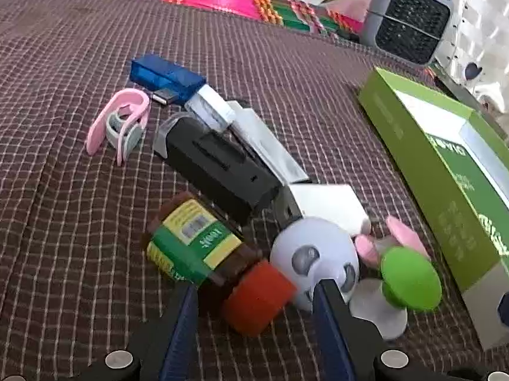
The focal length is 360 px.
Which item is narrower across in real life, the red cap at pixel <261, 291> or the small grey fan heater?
red cap
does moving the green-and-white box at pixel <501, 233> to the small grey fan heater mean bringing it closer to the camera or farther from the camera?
farther
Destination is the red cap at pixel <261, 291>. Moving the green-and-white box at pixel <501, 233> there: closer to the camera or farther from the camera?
closer
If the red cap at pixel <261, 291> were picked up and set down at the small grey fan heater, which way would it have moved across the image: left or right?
right
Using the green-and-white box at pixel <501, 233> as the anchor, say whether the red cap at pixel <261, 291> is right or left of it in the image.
left
